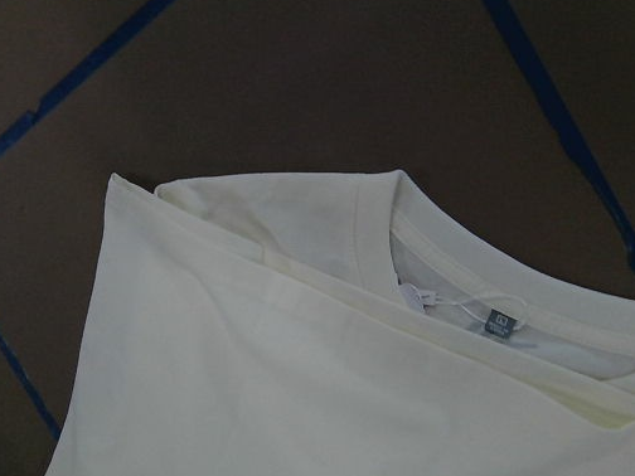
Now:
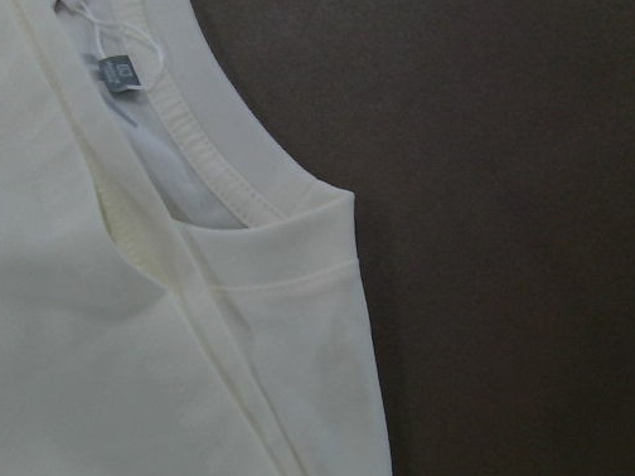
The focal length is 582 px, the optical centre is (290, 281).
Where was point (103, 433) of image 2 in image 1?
[183, 352]
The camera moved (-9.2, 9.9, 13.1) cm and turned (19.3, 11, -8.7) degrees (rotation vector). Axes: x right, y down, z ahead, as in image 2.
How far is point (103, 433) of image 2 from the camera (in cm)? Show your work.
In image 1: (183, 352)
Lens distortion: small
With the camera's turn undone = (183, 352) rotated by (-19.3, -11, 8.7) degrees = (15, 549)
Shift in y = 549 - 433 = 116 px
Pixels from centre = 549 - 281 = 268 px
Depth = (focal length * move down - pixels from centre * move ahead) / shift = (582 * 9.9 - 268 * 13.1) / 116 = (5761.8 - 3510.8) / 116 = 2251 / 116 = 19.4 cm
